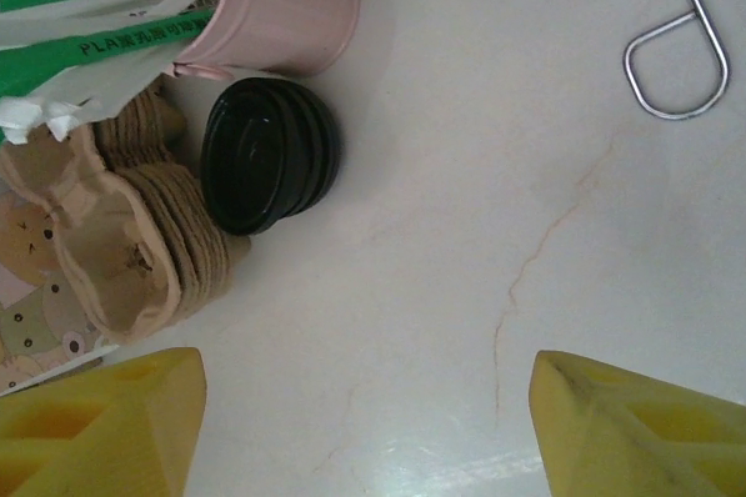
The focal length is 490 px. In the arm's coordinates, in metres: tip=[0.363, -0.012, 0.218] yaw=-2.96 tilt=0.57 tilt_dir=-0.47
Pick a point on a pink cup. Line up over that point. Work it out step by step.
Pink cup: pixel (284, 19)
Where the gripper would land: (534, 216)
Gap right in the image: about -0.117 m
Gap up in the image: about 0.104 m
Image right, in the arm's axes = (cos(yaw), sin(yaw)) = (cos(-2.96), sin(-2.96)) = (-0.984, -0.181)
Image up, in the arm's axes = (-sin(yaw), cos(yaw)) = (0.181, -0.984)
Move = gap right * image right + gap up * image up = -0.117 * (-0.984, -0.181) + 0.104 * (0.181, -0.984) = (0.134, -0.081) m
Goal = tip + move = (0.363, -0.012) + (0.134, -0.081) = (0.497, -0.093) m
Distance to move = sqrt(0.134^2 + (-0.081)^2) = 0.157 m
Lined up before the move (within 0.02 m)? 0.157 >= 0.02, so no
